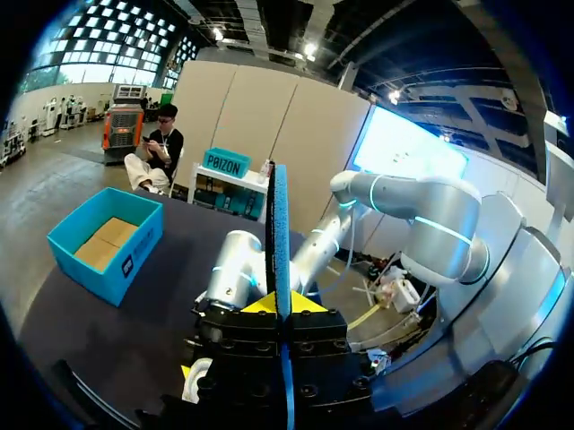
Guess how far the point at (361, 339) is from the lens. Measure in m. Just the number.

1.36

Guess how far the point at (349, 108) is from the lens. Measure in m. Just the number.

1.64

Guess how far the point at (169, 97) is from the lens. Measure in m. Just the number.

3.73

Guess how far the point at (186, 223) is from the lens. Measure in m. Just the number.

0.76

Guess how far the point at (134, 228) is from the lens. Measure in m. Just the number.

0.58

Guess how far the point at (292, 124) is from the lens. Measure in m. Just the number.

1.84

